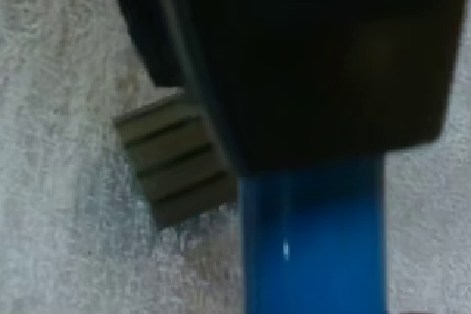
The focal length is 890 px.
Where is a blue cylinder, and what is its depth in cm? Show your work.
Position in the image: (312, 223)
Opposite edges: (246, 307), (384, 302)
Apparent size = √((384 − 246)² + (307 − 302)²) = 138 px
True size ≈ 1.4 cm
Depth = focal length × true size / apparent size = 890 × 1.4 / 138 = 9.0 cm
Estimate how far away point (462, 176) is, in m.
0.315
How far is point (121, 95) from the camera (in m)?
0.327
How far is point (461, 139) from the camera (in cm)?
32.1
